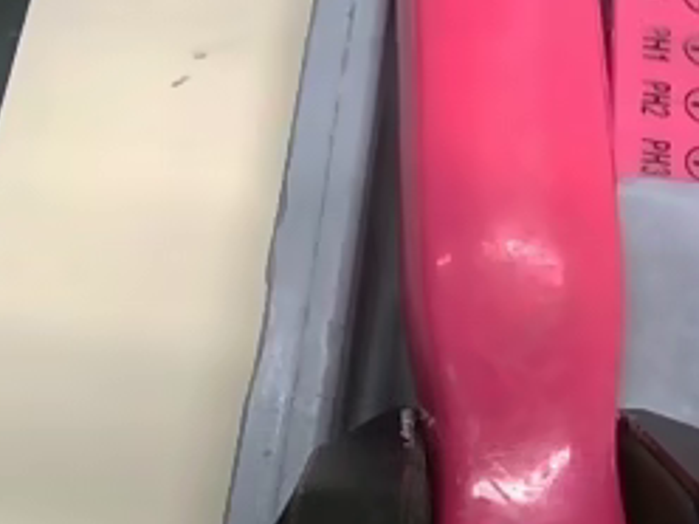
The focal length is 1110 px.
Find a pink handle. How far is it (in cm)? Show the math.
Pixel: (511, 252)
Opposite edges: (405, 235), (616, 218)
Size in the image = √((616 - 405)² + (235 - 218)²) = 212 px
Actual size ≈ 2.0 cm
Distance from the camera = focal length · actual size / size in the image = 1110 · 2.0 / 212 = 10.5 cm
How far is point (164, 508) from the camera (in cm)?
12.4
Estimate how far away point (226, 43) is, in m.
0.150
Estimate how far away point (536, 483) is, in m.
0.090
